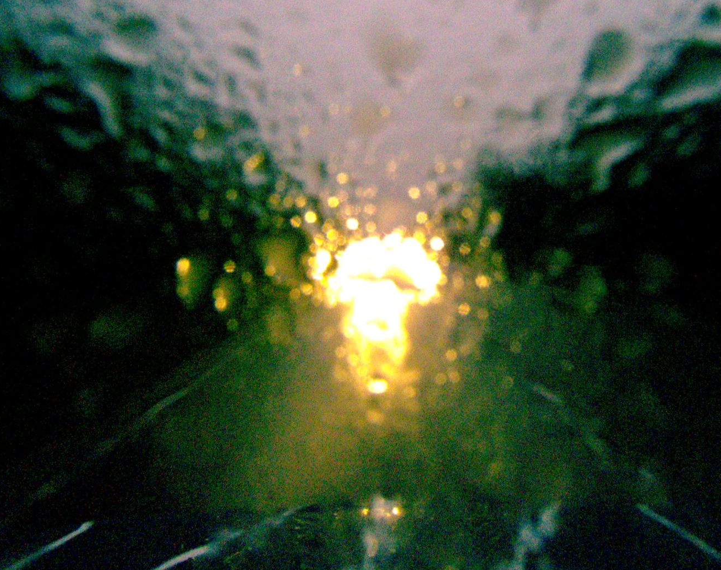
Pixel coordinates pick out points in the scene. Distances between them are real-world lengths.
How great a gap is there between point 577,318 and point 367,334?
4.64m

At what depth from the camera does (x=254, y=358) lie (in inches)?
315

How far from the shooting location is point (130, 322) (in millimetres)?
17079

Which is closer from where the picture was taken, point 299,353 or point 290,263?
point 299,353

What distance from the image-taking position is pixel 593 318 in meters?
10.2

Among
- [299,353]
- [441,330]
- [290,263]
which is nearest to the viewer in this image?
[299,353]

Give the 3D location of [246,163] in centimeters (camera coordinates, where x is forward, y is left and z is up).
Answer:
(6216, 1417, 1510)

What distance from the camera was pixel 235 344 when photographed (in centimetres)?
948

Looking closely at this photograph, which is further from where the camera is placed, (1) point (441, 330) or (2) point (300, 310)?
(2) point (300, 310)

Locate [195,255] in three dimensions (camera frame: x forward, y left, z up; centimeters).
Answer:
(2593, 838, 150)

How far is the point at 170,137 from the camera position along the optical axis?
42.7m

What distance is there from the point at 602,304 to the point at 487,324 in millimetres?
4100

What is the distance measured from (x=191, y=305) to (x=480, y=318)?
1904cm

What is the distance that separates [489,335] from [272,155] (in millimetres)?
62250

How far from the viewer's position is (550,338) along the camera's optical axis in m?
8.46

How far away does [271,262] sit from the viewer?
4563 centimetres

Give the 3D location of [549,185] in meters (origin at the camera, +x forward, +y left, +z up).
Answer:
(32.28, -12.48, 6.60)

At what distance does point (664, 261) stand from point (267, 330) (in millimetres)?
13686

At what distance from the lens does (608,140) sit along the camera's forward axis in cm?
2473

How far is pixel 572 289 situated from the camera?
53.5ft

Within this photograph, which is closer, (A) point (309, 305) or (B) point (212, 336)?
(B) point (212, 336)

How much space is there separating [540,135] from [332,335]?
28.3m

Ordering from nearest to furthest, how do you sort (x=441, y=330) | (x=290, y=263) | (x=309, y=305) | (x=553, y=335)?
1. (x=553, y=335)
2. (x=441, y=330)
3. (x=309, y=305)
4. (x=290, y=263)
